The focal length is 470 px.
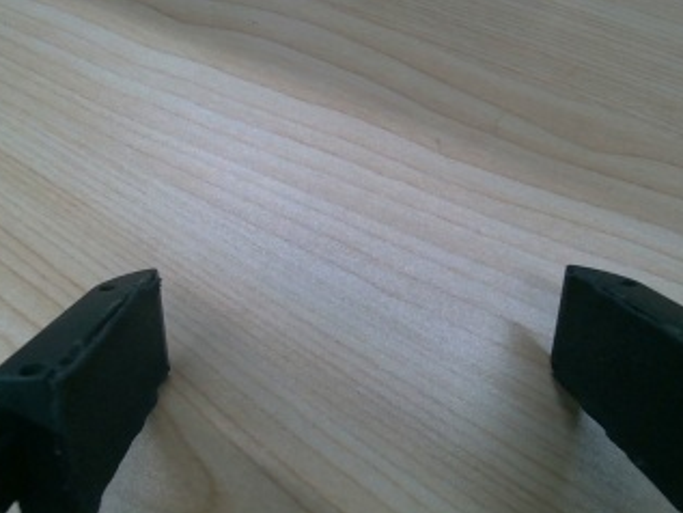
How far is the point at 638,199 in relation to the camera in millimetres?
124

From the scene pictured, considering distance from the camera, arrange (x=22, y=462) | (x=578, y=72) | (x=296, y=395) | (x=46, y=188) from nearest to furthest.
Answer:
(x=22, y=462), (x=296, y=395), (x=46, y=188), (x=578, y=72)

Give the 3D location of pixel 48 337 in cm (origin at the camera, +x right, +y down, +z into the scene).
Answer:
(-4.0, 1.1, 6.2)

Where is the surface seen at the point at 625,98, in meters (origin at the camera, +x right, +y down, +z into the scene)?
(0.084, -0.047, 0.142)

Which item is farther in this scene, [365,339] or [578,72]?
[578,72]

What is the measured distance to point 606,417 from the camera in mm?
75

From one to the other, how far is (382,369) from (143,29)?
0.436 ft

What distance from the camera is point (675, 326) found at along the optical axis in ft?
0.209

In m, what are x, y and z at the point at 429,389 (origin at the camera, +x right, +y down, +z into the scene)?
(0.018, 0.028, 0.098)

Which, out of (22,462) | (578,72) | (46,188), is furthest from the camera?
(578,72)

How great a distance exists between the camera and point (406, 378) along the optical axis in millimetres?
99

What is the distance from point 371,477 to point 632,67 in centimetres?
14.4

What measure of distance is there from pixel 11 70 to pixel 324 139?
0.100 meters

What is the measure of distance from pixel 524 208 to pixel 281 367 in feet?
0.239

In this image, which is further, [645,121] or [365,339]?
[645,121]

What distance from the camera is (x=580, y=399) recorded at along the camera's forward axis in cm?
9.0

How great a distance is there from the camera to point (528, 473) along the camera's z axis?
3.60 inches

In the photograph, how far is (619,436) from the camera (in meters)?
0.073

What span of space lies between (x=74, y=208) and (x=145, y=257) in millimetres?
25

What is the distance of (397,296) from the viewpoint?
0.355 ft

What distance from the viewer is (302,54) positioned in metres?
0.146

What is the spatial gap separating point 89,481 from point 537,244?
0.104 metres
